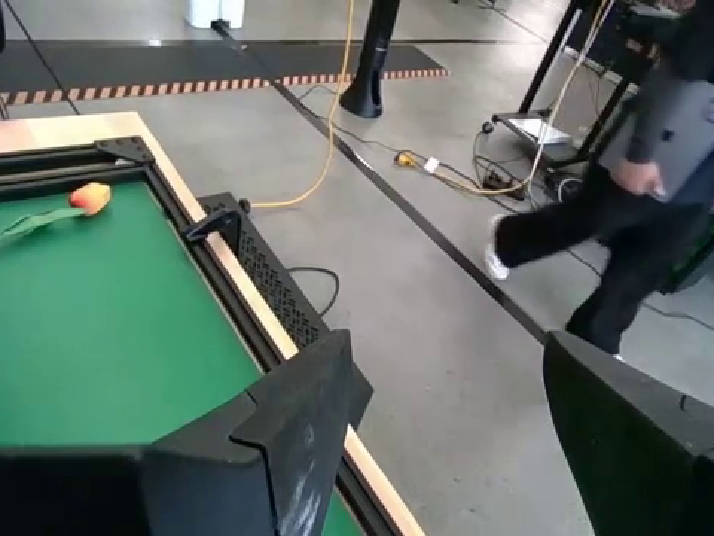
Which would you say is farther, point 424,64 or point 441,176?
point 424,64

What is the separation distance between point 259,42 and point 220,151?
4.882 feet

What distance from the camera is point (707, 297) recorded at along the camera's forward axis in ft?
8.257

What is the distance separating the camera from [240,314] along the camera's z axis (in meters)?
0.563

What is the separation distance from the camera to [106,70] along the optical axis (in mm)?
2766

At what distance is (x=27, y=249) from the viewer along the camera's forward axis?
0.582 m

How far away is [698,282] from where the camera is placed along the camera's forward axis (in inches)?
101.79

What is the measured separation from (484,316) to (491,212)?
0.821 metres

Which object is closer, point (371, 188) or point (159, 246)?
point (159, 246)

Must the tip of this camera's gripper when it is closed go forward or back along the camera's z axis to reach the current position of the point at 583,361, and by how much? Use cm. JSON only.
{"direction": "back", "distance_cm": 2.3}

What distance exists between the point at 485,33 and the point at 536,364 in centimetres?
452.1

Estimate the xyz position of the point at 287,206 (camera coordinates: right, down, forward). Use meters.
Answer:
(-0.310, -0.282, 2.267)

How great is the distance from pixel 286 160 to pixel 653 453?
2.579m

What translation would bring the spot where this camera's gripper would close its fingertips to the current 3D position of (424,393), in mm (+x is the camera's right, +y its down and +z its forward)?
(217, 418, 1560)

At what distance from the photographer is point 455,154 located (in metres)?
3.020

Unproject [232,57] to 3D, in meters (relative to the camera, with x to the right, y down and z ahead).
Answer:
(-0.802, -1.373, 3.251)

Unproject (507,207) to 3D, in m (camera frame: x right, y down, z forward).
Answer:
(0.864, -0.343, 2.698)

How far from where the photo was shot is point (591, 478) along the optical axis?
0.263ft

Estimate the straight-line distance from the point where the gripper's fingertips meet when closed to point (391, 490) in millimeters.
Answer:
402

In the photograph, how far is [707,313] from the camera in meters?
2.413

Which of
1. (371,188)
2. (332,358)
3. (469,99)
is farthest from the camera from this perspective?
(469,99)

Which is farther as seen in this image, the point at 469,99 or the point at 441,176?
the point at 469,99

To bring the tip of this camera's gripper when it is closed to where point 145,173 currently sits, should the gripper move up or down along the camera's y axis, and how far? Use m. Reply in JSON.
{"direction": "up", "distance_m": 0.151}

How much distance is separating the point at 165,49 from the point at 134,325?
120.97 inches

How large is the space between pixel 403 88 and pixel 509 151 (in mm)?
931

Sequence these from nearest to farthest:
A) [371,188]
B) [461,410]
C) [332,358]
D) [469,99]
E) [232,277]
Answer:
[332,358] < [232,277] < [461,410] < [371,188] < [469,99]

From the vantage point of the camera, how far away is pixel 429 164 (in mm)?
2812
